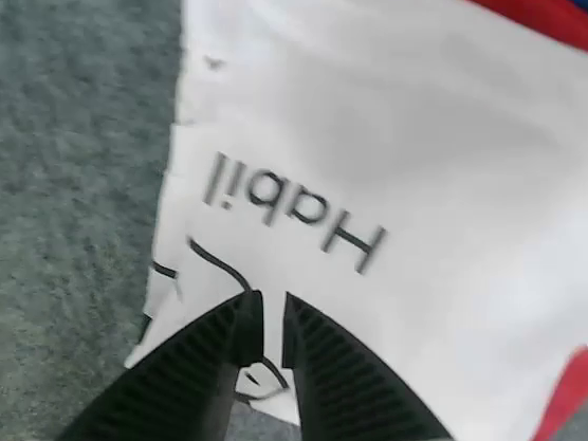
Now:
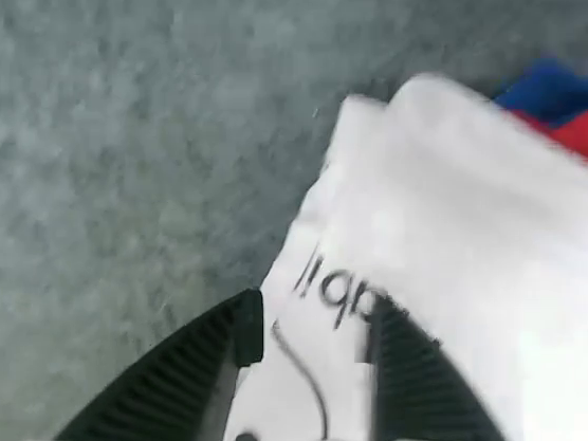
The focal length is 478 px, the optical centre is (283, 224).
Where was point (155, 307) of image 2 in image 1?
[74, 240]
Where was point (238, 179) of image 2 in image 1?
[124, 90]
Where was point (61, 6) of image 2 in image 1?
out of view
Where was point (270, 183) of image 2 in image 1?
[156, 90]
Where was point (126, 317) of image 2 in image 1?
[48, 255]
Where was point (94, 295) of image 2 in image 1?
[13, 235]
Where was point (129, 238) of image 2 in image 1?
[33, 169]
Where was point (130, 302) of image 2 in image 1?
[49, 239]
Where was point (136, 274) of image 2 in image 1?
[48, 207]
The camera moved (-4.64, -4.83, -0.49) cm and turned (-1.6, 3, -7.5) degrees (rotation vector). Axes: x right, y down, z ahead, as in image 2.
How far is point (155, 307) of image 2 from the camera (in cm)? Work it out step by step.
Same point in image 1: (74, 240)
Lens distortion: small
With the camera's turn undone = (74, 240) rotated by (1.6, -3, 7.5) degrees = (44, 197)
Disparity in x = 44 − 155 = -111 px
Pixels from centre = 44 − 283 = -239 px
Depth = (focal length × move right − pixels from centre × move ahead) ÷ disparity = (478 × (-4.64) − (-239) × (-0.49)) ÷ (-111) = (-2217.92 − 117.11) ÷ (-111) = -2335.03 ÷ (-111) = 21.0 cm
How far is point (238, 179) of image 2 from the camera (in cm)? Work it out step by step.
Same point in image 1: (124, 90)
Lens distortion: small
With the camera's turn undone = (124, 90) rotated by (1.6, -3, 7.5) degrees = (115, 51)
Disparity in y = 51 − 179 = -128 px
Pixels from centre = 51 − 224 = -173 px
Depth = (focal length × move down − pixels from centre × move ahead) ÷ disparity = (478 × (-4.83) − (-173) × (-0.49)) ÷ (-128) = (-2308.74 − 84.77) ÷ (-128) = -2393.51 ÷ (-128) = 18.7 cm
